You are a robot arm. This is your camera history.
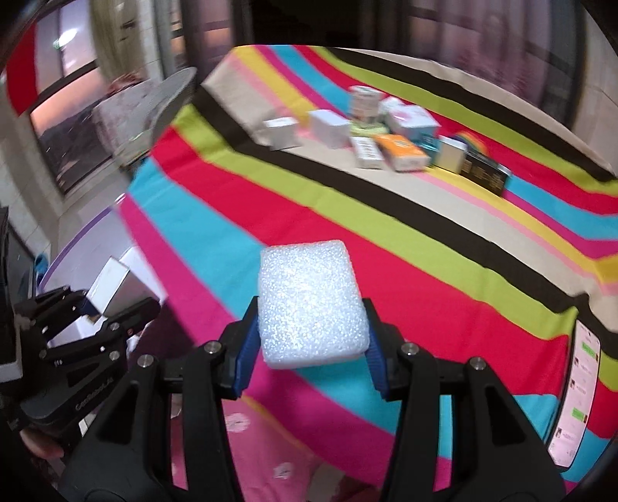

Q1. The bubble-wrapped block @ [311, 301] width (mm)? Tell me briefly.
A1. Just about 47 mm.

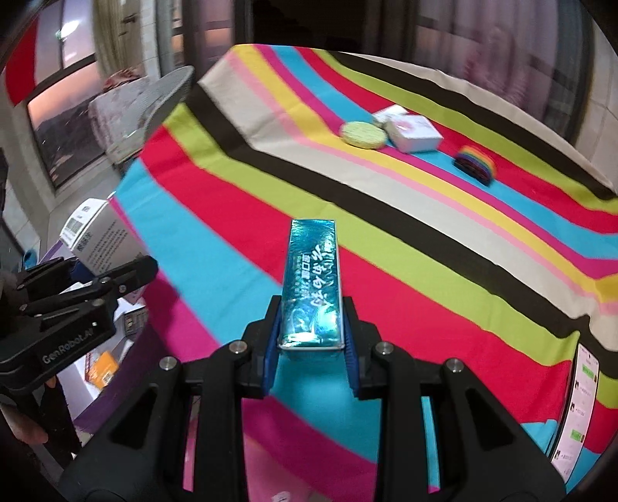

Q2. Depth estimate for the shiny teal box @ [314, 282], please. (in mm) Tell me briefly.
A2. The shiny teal box @ [314, 282] sits about 107 mm away.

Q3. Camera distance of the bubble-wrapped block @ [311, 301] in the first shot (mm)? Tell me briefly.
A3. 104 mm, roughly.

